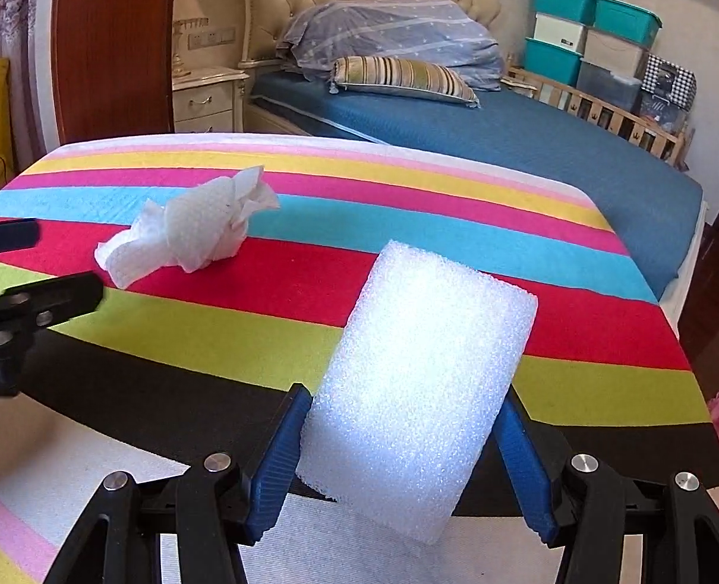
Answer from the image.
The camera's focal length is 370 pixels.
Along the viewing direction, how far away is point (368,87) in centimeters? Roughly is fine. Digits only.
118
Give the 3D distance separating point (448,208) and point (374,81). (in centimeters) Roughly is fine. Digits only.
112
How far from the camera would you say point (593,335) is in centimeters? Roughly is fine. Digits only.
19
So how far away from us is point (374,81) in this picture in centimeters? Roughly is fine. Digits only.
117
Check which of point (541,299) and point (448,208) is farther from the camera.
point (448,208)
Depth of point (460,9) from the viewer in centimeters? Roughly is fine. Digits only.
161
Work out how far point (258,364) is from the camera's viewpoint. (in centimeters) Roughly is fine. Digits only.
17
